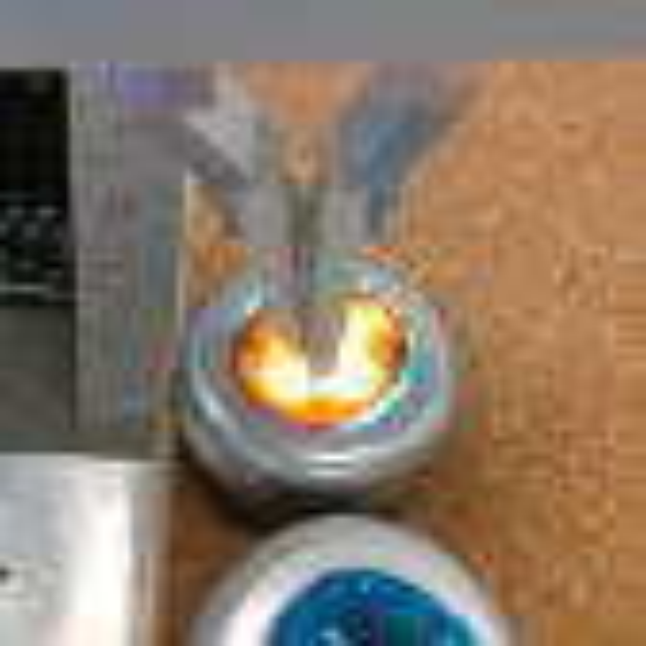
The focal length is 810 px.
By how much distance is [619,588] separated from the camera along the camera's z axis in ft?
0.691

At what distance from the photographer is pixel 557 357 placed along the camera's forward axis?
253 millimetres

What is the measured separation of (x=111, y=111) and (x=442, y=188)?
2.945 ft

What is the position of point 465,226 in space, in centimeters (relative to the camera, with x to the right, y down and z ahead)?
(4.6, -3.4, 27.9)

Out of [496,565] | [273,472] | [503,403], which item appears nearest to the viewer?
[273,472]

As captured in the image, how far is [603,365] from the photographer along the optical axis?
0.835 feet

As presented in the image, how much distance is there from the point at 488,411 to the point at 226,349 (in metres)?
0.088

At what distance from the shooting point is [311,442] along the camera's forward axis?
176 millimetres

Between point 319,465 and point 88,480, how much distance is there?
1.674ft

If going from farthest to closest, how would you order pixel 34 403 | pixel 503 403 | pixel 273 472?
pixel 34 403 > pixel 503 403 > pixel 273 472

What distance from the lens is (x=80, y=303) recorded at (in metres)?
1.337

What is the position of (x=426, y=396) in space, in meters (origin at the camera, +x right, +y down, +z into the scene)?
(0.022, 0.017, 0.188)

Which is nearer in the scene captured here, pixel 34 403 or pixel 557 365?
pixel 557 365

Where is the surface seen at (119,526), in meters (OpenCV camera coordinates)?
(-0.162, 0.156, 0.624)

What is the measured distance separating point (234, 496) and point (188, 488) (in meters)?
0.020

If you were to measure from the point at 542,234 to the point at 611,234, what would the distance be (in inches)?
1.08

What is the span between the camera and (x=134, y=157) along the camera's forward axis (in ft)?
3.768

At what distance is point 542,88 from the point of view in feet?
1.107

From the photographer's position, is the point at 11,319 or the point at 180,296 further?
the point at 11,319

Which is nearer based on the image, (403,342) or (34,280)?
(403,342)

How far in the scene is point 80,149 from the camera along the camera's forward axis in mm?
1121

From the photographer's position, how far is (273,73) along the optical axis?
1.006 feet

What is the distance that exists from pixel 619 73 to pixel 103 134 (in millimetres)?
884
